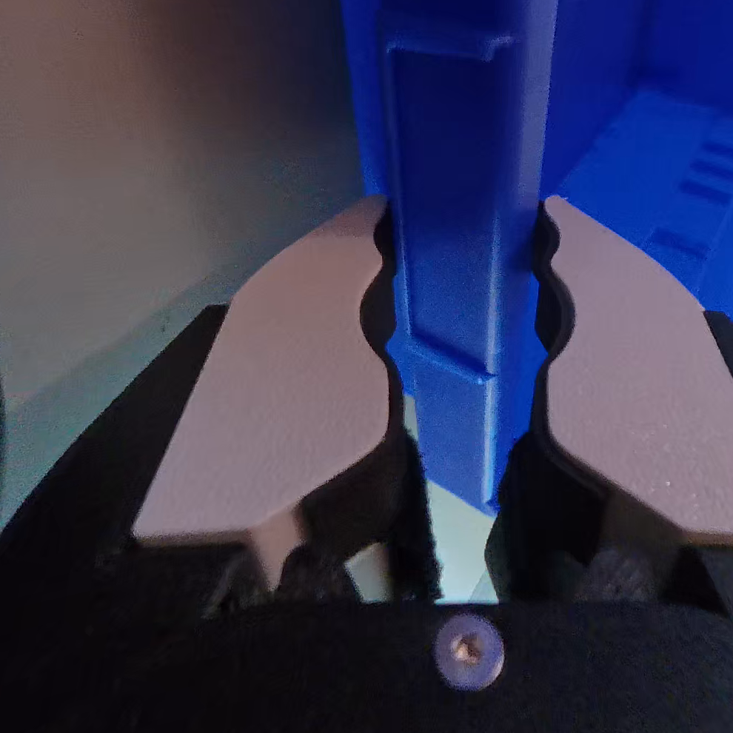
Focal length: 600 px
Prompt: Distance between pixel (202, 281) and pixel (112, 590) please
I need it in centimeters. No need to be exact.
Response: 7 cm.

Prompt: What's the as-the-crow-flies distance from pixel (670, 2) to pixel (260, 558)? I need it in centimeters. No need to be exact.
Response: 34 cm.

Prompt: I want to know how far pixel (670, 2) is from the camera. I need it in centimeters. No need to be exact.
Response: 27 cm.

